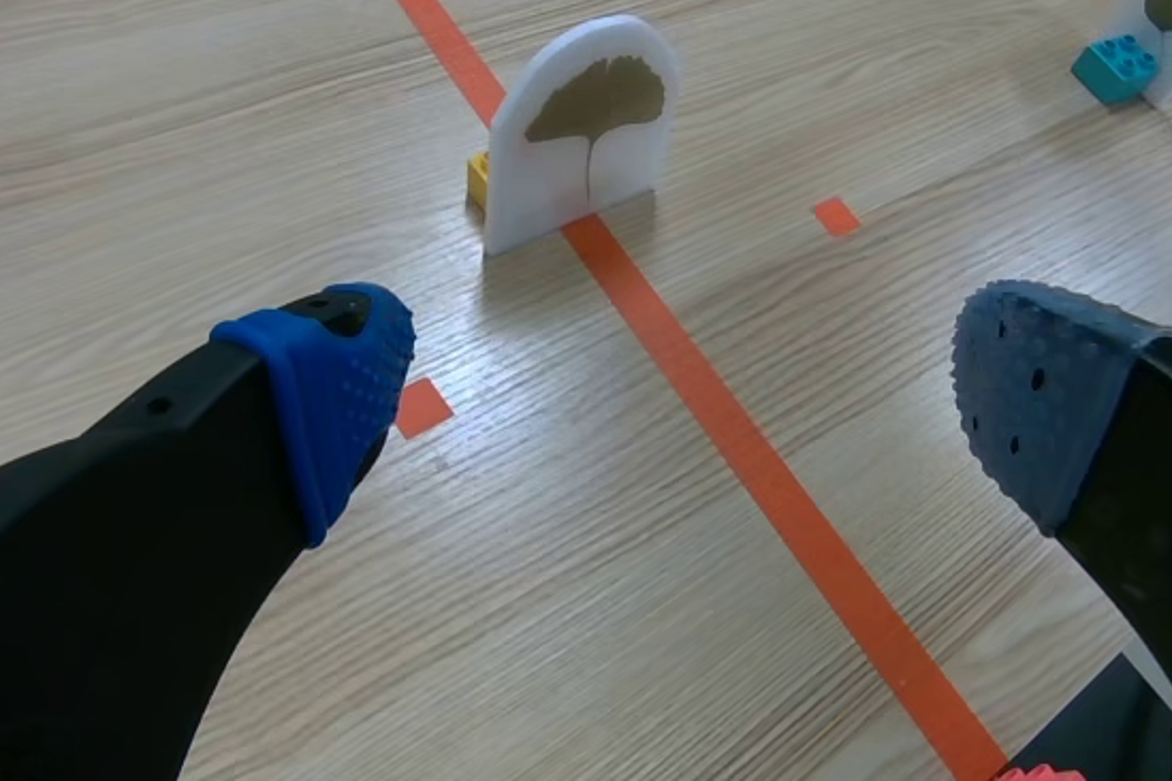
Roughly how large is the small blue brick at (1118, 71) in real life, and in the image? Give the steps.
Real span ≈ 3.9 cm
Endpoints: (1092, 45), (1139, 92)
Span in pixels = sqrt((1139 - 1092)^2 + (92 - 45)^2) = 66 px
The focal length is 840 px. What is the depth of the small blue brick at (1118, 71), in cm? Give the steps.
Distance from the camera = focal length * real span / span in pixels = 840 * 3.9 / 66 = 49.6 cm
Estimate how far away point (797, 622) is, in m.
0.293
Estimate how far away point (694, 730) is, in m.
0.267
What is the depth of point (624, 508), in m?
0.306
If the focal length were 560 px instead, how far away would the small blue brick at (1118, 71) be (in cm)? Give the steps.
Distance from the camera = focal length * real span / span in pixels = 560 * 3.9 / 66 = 33.1 cm
